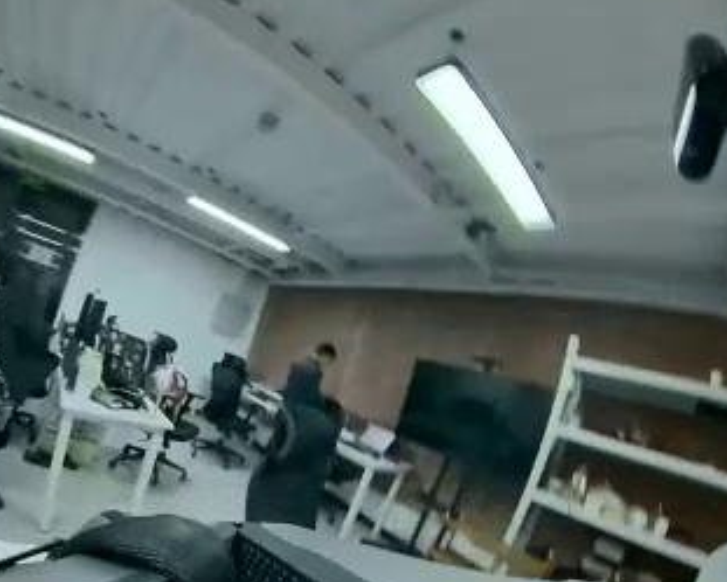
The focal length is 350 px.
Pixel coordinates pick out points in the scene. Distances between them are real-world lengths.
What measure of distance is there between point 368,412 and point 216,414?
66.74 inches

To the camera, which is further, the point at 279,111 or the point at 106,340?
the point at 279,111

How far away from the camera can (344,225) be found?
4.001 metres

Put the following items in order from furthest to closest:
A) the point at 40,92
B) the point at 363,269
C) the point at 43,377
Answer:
the point at 363,269 > the point at 40,92 > the point at 43,377

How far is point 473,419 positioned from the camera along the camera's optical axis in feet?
8.974

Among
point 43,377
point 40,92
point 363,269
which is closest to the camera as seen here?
point 43,377

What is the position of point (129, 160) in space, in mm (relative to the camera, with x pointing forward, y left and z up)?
(2883, 2140, 1384)

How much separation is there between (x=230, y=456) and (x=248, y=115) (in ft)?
11.105

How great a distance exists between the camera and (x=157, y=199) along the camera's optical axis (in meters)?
3.719

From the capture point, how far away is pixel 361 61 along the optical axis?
1880 mm

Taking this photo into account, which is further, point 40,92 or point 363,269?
point 363,269

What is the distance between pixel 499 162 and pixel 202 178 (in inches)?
113.49

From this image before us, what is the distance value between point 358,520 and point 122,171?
4658 mm

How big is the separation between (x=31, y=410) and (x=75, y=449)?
0.788 m

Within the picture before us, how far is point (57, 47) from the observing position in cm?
170.5

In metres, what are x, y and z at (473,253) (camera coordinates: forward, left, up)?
(3.322, -0.977, 0.337)

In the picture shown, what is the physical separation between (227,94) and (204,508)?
3112 mm

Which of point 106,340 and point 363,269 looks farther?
point 363,269

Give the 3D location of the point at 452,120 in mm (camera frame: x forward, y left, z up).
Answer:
(1644, -428, 767)

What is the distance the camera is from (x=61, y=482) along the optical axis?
1.516 meters

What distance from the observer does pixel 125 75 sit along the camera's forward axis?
2067 millimetres

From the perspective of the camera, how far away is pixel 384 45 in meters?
1.747

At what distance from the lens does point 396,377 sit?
12.533 feet
